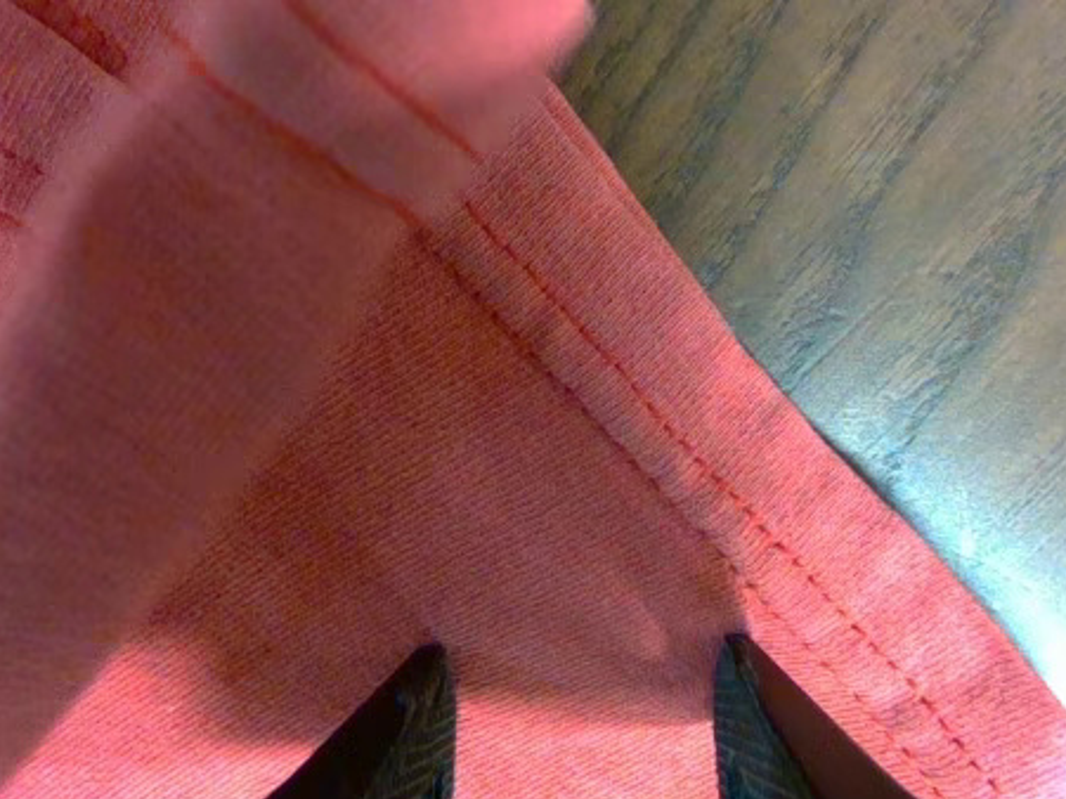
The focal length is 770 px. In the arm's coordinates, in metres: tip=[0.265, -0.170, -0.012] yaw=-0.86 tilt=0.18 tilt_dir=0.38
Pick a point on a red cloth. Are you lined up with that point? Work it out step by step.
Red cloth: at (303, 400)
Where the gripper would land: (574, 697)
Offset right in the image ≈ -0.031 m
Offset up in the image ≈ 0.038 m
Image right, in the arm's axes = (cos(yaw), sin(yaw)) = (cos(-0.86), sin(-0.86)) = (0.652, -0.758)
Image up, in the arm's axes = (-sin(yaw), cos(yaw)) = (0.758, 0.652)
Move = offset right × image right + offset up × image up = -0.031 × (0.652, -0.758) + 0.038 × (0.758, 0.652) = (0.009, 0.048) m
Goal = tip + move = (0.265, -0.170) + (0.009, 0.048) = (0.274, -0.122) m
Distance to move = √(0.009² + 0.048²) = 0.049 m
Lined up (within 0.02 m)? 0.049 ≥ 0.02, so no
